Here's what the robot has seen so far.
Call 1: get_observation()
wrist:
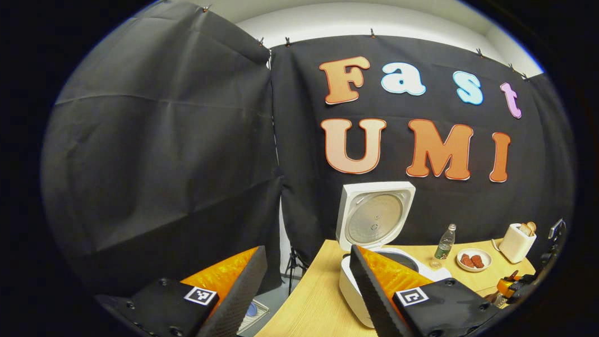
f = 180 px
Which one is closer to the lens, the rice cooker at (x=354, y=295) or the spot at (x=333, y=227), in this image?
the rice cooker at (x=354, y=295)
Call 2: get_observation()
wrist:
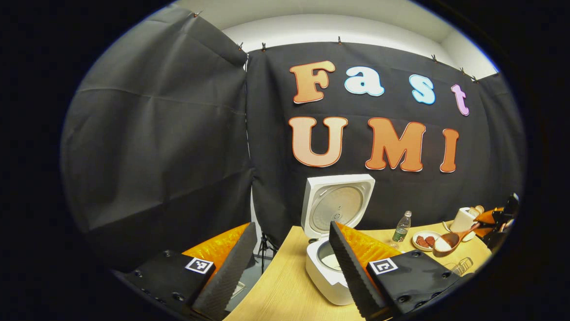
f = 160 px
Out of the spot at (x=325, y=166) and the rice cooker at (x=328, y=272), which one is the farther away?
the spot at (x=325, y=166)
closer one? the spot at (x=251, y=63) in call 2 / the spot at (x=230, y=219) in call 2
the spot at (x=230, y=219) in call 2
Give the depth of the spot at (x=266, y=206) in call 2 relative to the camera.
roughly 1048 mm
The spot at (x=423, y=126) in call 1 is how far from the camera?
roughly 697 mm
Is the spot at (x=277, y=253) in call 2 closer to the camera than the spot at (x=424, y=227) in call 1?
yep
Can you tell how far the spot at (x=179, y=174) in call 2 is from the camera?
roughly 485 mm
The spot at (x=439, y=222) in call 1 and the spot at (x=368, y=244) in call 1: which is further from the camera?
the spot at (x=439, y=222) in call 1
